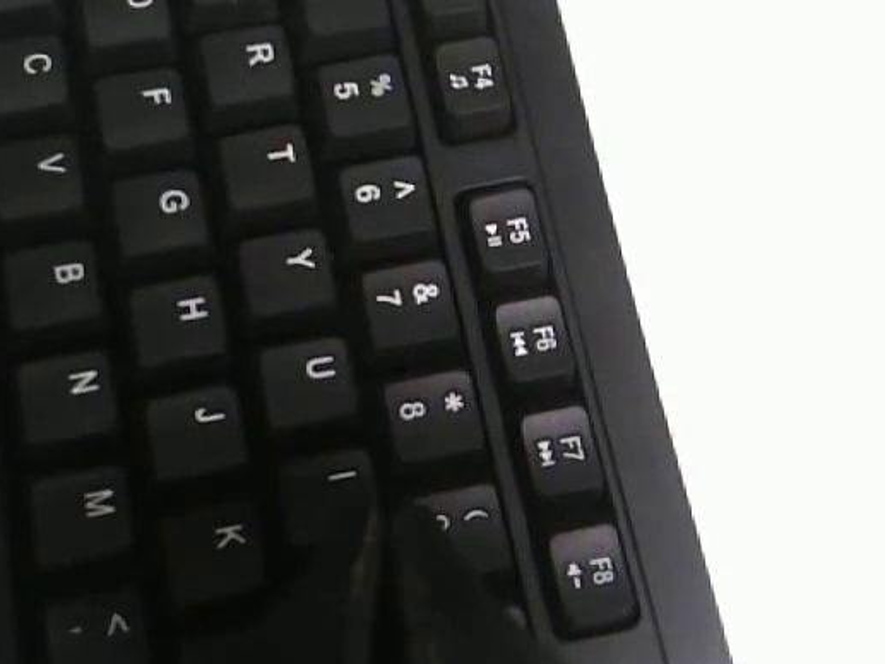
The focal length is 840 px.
How far in front of the end effector tip, along its axis, is the keyboard located at (237, 269)? No need to be exact.
About 4 cm.
What two moves in the plane normal to the approach direction would put the TCP in line with the keyboard located at (237, 269)? No need to be exact.
Go 2 cm to the left and 4 cm up.
